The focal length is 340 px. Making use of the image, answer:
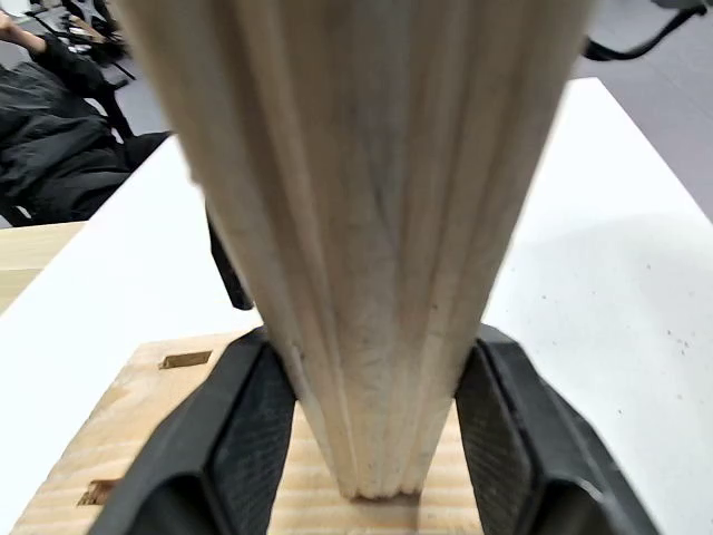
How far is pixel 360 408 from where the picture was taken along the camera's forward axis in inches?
3.17

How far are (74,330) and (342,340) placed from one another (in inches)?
15.32

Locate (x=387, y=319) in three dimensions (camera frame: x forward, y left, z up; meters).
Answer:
(0.060, -0.004, -0.005)

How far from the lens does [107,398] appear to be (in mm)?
178

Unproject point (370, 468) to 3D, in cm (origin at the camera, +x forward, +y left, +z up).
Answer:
(10.3, -0.1, -5.4)

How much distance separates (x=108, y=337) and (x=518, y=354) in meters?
0.370

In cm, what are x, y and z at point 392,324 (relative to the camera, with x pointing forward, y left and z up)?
(6.1, -0.5, -0.6)

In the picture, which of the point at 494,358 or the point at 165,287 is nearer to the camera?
the point at 494,358

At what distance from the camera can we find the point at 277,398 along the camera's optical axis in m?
0.078

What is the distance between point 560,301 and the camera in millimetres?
265

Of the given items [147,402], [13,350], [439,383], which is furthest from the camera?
[13,350]

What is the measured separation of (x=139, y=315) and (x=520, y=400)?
36.4 centimetres

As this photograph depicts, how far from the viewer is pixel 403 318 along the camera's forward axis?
0.198 feet

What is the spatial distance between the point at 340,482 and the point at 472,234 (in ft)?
0.326

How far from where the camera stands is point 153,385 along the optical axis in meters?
0.178

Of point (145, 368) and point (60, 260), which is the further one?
point (60, 260)

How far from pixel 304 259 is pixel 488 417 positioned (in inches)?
1.85

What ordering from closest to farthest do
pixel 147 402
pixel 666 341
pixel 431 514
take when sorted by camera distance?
pixel 431 514 < pixel 147 402 < pixel 666 341

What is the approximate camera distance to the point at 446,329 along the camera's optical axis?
2.47 inches

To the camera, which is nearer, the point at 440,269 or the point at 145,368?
the point at 440,269

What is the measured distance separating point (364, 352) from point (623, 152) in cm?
45.1

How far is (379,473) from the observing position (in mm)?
105

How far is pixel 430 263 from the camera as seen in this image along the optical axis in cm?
5.3
